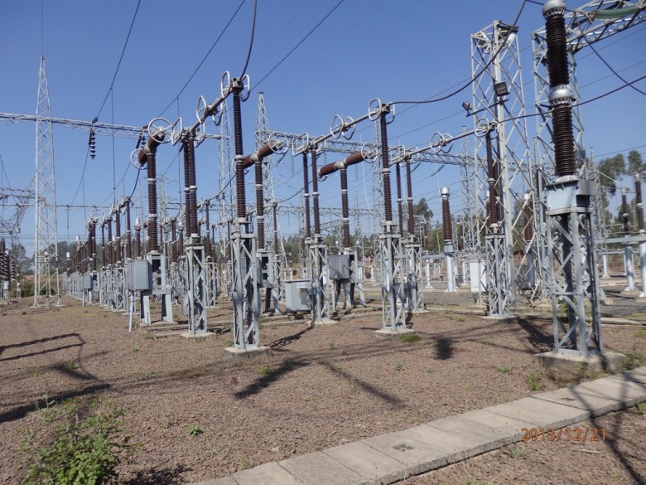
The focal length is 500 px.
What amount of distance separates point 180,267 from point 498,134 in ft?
60.9

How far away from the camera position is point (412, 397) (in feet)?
23.9

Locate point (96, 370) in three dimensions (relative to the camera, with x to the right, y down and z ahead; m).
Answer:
(-4.63, 2.61, 10.31)

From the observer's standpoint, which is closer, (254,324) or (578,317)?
(578,317)

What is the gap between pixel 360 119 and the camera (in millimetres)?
14195

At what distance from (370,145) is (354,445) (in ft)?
65.1

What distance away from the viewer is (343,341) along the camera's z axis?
42.2 feet

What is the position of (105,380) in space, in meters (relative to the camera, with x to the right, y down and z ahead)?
(-4.01, 2.53, 9.30)

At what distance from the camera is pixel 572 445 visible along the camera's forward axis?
5.30 meters

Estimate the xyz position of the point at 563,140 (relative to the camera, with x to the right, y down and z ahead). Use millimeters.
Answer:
(4116, -1743, 8633)

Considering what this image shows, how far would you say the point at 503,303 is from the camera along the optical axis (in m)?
16.2

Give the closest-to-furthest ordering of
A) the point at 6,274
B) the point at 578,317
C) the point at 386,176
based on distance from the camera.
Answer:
the point at 578,317
the point at 386,176
the point at 6,274

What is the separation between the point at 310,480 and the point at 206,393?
12.7 ft

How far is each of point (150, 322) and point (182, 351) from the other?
259 inches

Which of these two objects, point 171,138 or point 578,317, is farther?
point 171,138

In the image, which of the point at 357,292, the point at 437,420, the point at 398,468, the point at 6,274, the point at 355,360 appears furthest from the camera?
the point at 6,274

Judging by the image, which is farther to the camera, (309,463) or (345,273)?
(345,273)

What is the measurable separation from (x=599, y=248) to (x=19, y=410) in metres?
35.4

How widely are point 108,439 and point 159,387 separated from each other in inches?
172

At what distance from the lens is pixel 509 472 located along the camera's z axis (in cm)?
467

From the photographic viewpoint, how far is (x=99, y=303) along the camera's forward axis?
36938 mm

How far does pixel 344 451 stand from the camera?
206 inches

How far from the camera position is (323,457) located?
509cm
